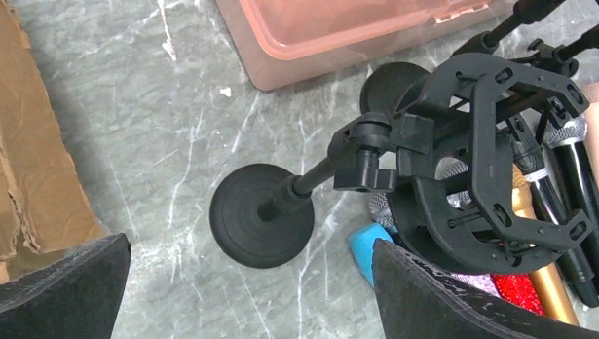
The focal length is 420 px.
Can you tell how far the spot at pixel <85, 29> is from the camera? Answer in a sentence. The range from the camera to the spot at pixel <85, 29> is 441 millimeters.
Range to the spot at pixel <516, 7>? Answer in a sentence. The distance between the lens and the spot at pixel <516, 7> is 346 millimeters.
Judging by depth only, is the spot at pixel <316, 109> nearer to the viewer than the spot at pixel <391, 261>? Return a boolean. False
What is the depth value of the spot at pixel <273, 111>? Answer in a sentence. The camera is separated from the spot at pixel <273, 111> by 478 millimeters.
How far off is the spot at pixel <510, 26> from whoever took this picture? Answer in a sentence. The depth of the spot at pixel <510, 26> is 360 millimeters.
